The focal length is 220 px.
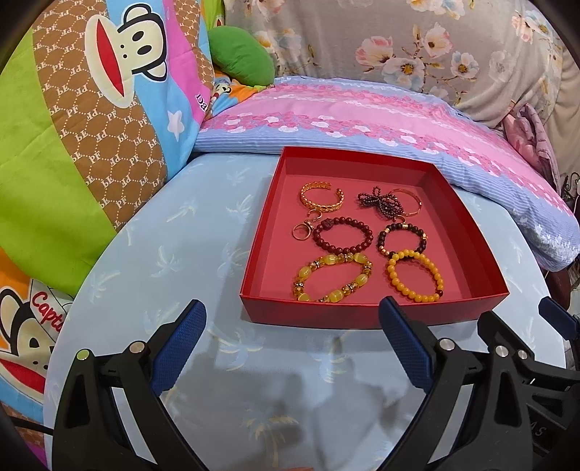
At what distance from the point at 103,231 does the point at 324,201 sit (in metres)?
0.306

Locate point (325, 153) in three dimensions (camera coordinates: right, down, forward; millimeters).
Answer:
(52, -119, 308)

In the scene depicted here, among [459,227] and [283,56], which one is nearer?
[459,227]

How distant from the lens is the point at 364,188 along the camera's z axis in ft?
1.032

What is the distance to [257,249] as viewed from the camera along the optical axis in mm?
186

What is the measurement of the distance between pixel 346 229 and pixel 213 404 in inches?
8.89

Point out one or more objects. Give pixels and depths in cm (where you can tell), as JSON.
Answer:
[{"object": "orange bracelet", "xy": [415, 276]}, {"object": "table", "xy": [174, 254], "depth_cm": 23.3}, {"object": "ring", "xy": [302, 232]}]

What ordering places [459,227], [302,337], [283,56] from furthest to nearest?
[283,56] > [459,227] > [302,337]

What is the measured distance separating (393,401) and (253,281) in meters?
0.155

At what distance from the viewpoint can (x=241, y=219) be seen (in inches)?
10.75

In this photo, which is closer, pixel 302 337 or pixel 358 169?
pixel 302 337

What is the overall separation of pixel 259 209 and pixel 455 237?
0.260 m

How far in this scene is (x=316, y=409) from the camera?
0.128 m

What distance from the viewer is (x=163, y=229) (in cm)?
25.9

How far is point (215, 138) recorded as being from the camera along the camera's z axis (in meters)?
0.391

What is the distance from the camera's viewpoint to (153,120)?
27.0 cm

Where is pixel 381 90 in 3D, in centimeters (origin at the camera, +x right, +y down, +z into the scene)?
(40.9, -64.5, 78.1)

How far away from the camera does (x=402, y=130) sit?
1.433ft
